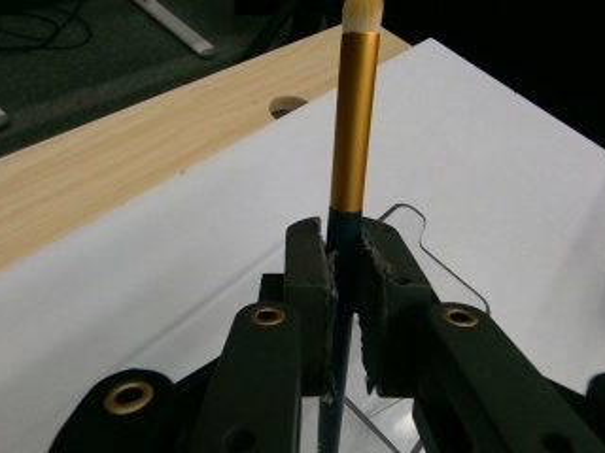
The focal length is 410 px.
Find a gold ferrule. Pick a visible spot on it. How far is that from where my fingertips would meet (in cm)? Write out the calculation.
Where the fingertips would meet: at (337, 253), depth ≈ 11.4 cm
Gold ferrule: at (360, 42), depth ≈ 8.5 cm
Forward = object depth − fingertip depth = 8.5 − 11.4 = -2.9 cm
Right of the fingertips ≈ 0.2 cm
Down from the fingertips ≈ -4.6 cm
Straight-line distance = √(forward² + right² + down²) = √((-2.9)² + 0.2² + (-4.6)²) = 5.4 cm
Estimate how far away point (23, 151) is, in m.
0.299
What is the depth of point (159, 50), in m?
1.486
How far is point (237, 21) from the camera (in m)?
1.731
